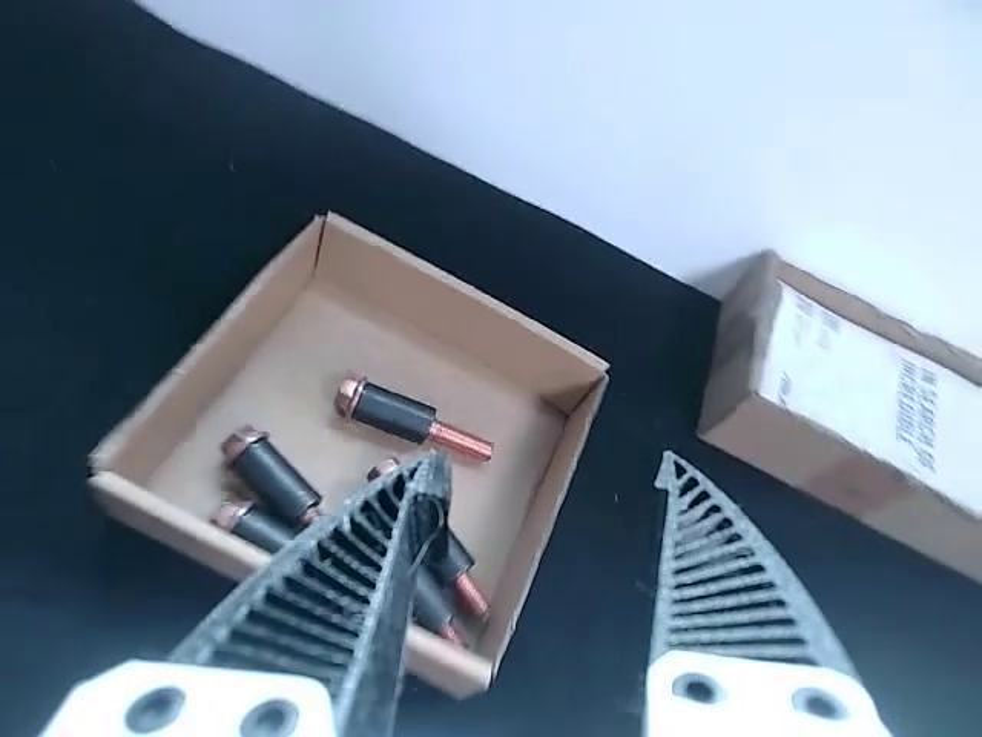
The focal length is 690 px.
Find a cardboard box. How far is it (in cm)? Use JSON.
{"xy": [856, 407], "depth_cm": 35.9}
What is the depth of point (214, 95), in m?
0.405
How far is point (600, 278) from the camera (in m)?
0.422
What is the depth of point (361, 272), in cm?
33.8
